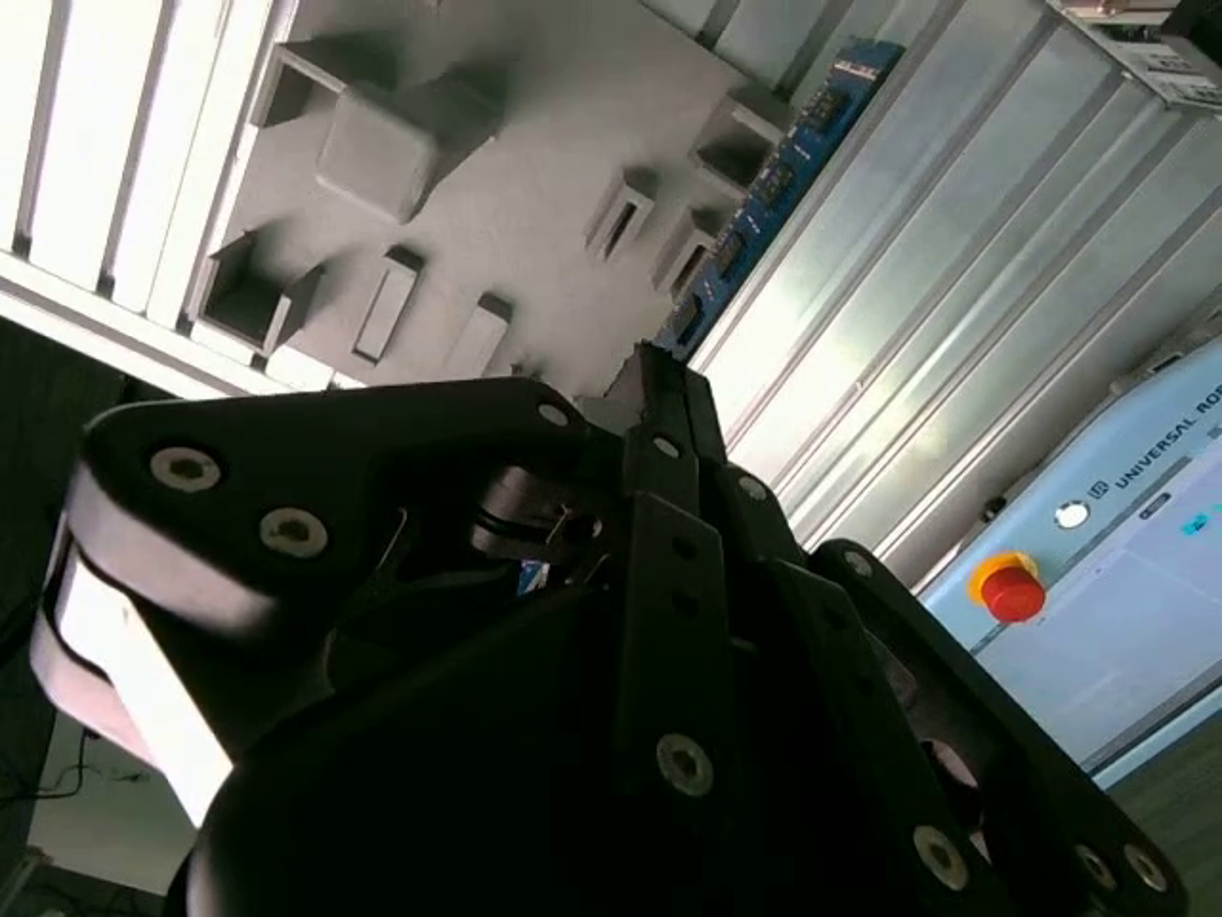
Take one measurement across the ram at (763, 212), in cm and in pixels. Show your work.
Actual span ≈ 8.6 cm
Edge pixels: (673, 350), (878, 41)
Span in pixels = √((878 − 673)² + (350 − 41)²) = 371 px
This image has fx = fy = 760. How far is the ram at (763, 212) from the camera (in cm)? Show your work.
Distance = focal length × actual span / span in pixels = 760 × 8.6 / 371 = 17.6 cm
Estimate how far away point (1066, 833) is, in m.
0.086
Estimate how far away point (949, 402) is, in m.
0.397
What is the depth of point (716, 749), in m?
0.071
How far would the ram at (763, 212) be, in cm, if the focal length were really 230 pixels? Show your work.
Distance = focal length × actual span / span in pixels = 230 × 8.6 / 371 = 5.3 cm
